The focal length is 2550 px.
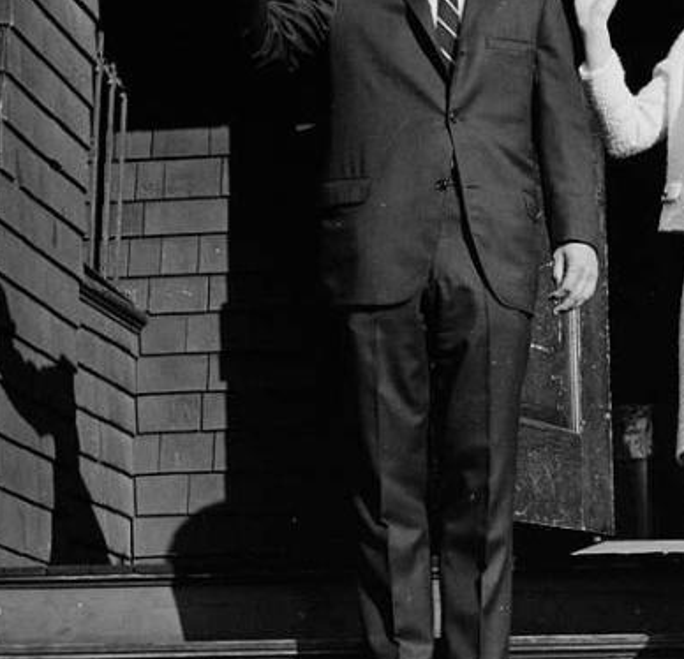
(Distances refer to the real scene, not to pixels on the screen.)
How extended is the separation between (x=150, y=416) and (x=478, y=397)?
325 centimetres

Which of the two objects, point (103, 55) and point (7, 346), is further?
point (103, 55)

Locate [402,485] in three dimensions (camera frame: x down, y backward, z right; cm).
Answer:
(27, -440, 10)

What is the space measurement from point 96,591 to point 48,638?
0.14 metres

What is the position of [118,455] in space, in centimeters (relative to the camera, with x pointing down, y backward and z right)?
(36, -743, -64)

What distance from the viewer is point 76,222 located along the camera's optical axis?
6.87 m

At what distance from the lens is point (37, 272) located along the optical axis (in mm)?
6511

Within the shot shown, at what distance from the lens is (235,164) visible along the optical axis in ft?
25.3

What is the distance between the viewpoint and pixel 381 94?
4.61 metres

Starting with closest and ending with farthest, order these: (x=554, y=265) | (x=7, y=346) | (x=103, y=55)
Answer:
(x=554, y=265), (x=7, y=346), (x=103, y=55)

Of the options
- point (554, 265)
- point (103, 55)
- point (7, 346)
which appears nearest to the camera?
point (554, 265)

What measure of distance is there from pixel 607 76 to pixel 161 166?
3249 millimetres

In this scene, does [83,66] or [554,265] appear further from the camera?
[83,66]

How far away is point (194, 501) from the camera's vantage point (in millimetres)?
7514

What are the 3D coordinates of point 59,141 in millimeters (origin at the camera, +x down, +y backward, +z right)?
(-492, -6717, -738)

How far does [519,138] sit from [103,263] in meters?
3.14

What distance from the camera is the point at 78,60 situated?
6.91 metres

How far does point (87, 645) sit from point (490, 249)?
1177 mm

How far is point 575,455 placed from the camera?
680 centimetres

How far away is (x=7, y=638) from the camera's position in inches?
208

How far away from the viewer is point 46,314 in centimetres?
656

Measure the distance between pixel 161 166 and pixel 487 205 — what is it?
3.36 m
